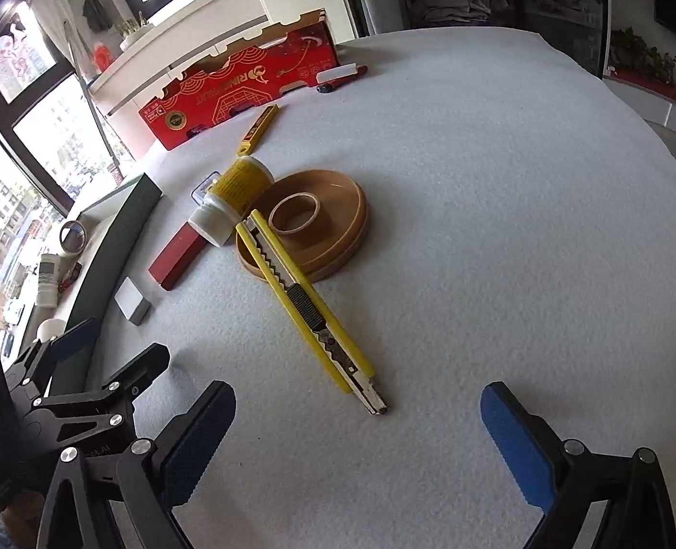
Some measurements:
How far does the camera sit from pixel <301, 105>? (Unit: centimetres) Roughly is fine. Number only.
30
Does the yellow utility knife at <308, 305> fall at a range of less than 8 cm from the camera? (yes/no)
No.
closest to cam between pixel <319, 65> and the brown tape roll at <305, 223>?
brown tape roll at <305, 223>
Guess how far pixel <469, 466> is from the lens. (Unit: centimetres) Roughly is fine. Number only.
9
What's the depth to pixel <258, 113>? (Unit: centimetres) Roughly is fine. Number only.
34
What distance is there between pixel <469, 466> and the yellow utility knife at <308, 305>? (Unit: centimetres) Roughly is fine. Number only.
10
